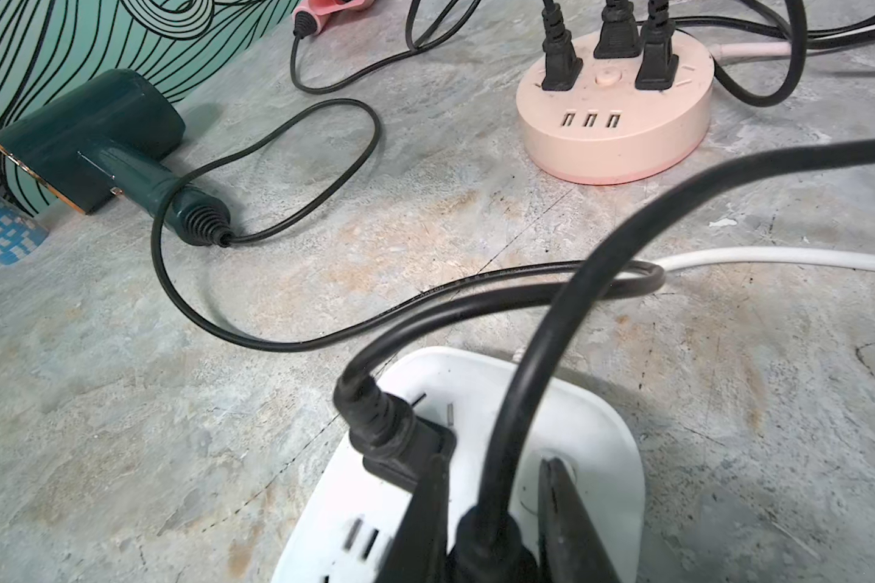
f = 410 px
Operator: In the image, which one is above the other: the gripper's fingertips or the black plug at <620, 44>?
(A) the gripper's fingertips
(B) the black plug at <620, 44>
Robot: (B) the black plug at <620, 44>
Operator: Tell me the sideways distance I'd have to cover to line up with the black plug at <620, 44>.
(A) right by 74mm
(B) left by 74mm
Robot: (A) right by 74mm
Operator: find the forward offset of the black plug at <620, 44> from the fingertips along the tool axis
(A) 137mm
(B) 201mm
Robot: (B) 201mm
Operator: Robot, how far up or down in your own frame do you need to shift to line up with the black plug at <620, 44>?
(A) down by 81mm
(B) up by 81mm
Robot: (B) up by 81mm
